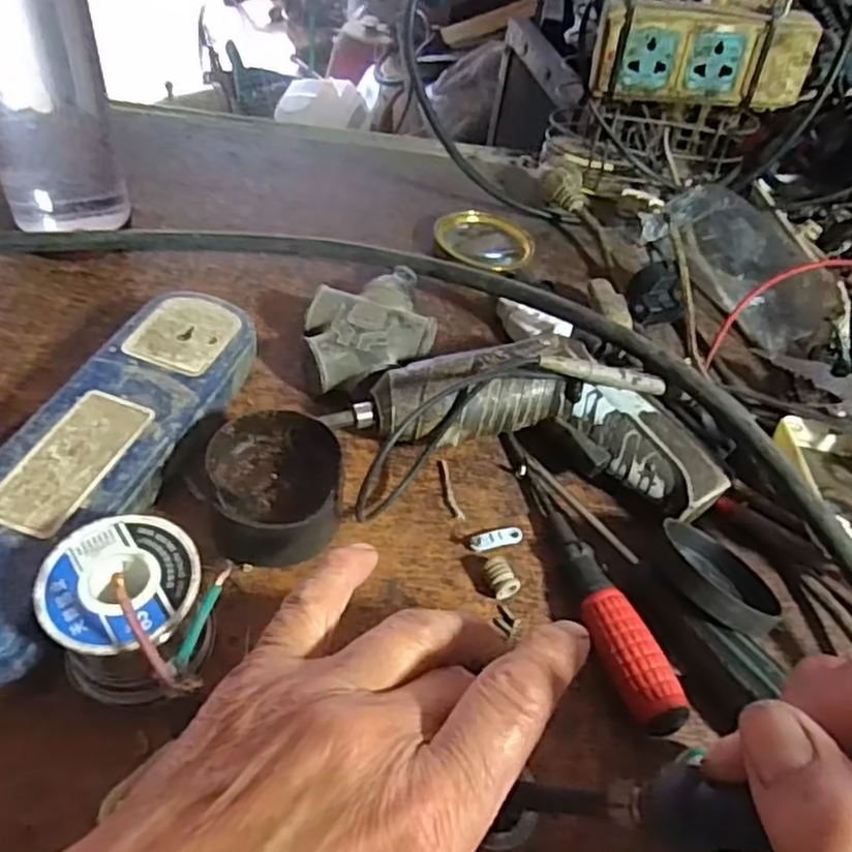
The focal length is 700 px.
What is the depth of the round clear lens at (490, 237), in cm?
46.5
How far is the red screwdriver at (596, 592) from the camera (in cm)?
31.0
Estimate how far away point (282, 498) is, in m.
0.284
